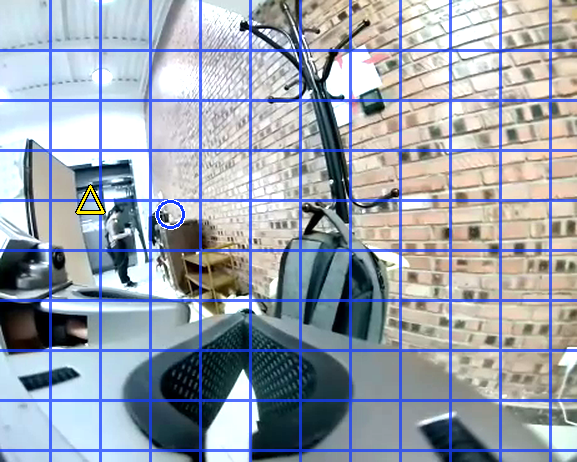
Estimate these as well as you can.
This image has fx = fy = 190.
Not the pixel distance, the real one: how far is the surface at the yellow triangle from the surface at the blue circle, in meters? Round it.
2.8 m
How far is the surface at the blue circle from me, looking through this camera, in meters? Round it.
3.3 m
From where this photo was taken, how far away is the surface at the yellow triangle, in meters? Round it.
3.3 m
